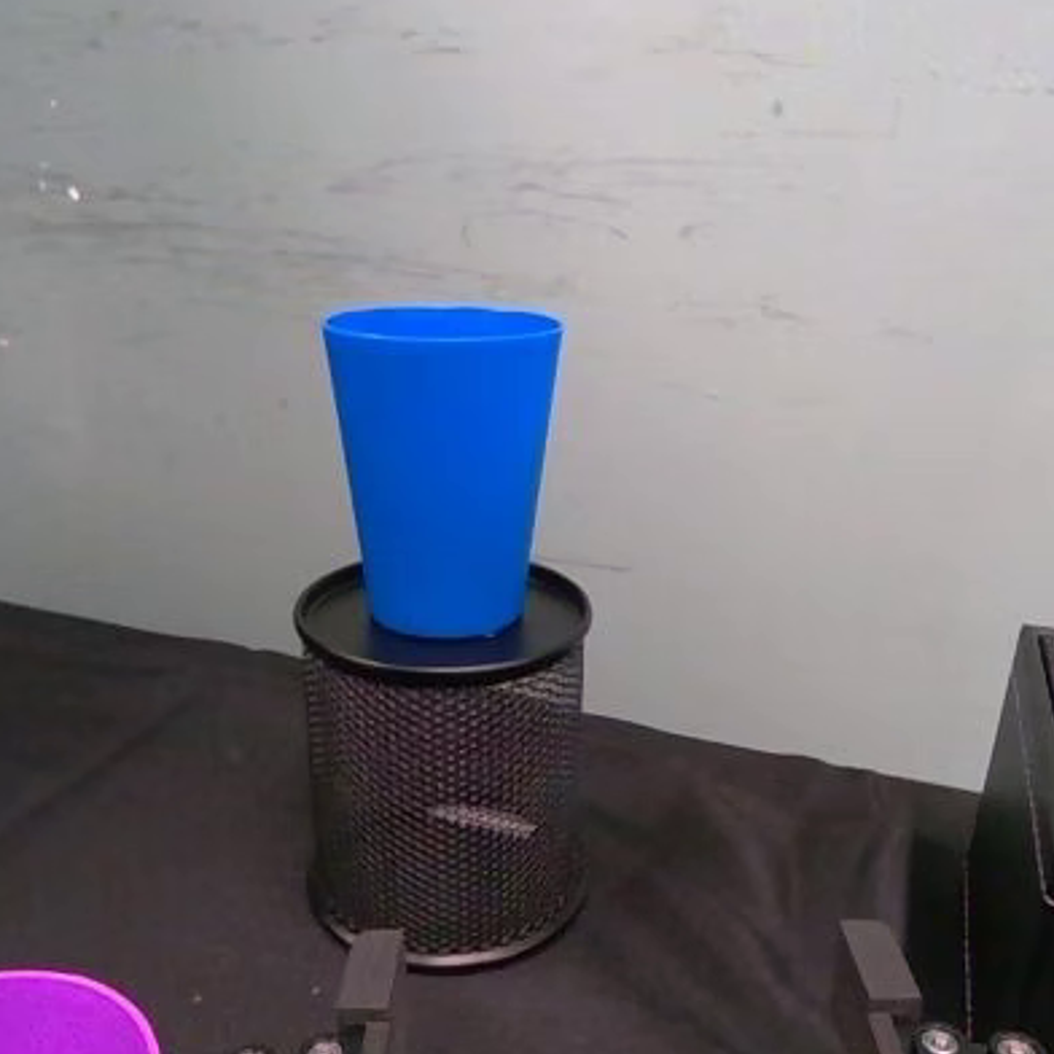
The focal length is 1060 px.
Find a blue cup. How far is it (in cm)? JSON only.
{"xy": [442, 391], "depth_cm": 25.2}
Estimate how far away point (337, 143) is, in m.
0.69
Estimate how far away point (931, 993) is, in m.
0.30
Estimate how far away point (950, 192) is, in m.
0.59
